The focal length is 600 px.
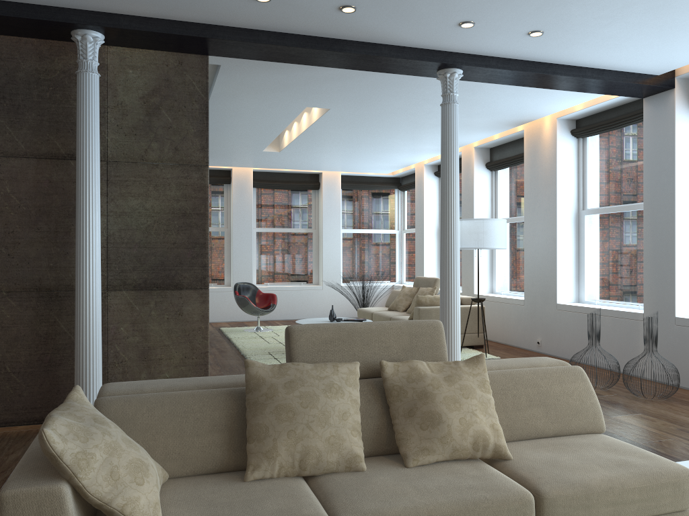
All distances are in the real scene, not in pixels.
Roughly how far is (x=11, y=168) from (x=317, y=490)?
356 cm

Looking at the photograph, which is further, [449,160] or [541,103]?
[541,103]

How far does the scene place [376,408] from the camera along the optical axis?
8.72 ft

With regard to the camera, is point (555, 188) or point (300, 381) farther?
point (555, 188)

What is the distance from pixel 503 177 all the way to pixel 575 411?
22.4ft

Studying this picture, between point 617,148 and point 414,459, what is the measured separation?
580 centimetres

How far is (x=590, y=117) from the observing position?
731cm

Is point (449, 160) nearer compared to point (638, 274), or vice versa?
point (449, 160)

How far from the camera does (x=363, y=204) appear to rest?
42.1ft

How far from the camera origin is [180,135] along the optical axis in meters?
4.80

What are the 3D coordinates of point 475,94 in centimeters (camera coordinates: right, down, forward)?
(140, -175, 636)

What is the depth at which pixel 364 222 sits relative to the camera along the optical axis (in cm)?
1284

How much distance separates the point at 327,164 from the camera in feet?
36.7

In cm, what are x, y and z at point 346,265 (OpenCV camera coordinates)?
(5, 15, 1269)

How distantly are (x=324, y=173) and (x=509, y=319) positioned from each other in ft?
17.4

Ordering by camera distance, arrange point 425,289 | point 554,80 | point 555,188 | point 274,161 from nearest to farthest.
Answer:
point 554,80 → point 555,188 → point 425,289 → point 274,161

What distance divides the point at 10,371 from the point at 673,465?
14.2ft

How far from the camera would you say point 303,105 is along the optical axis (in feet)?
22.4

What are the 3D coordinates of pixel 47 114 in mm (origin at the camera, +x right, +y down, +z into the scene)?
(-2243, -1085, 4505)

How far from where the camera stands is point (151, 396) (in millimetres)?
2456

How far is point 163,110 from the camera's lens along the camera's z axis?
15.6ft

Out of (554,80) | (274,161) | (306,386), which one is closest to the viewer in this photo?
(306,386)

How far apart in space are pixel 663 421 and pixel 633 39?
118 inches
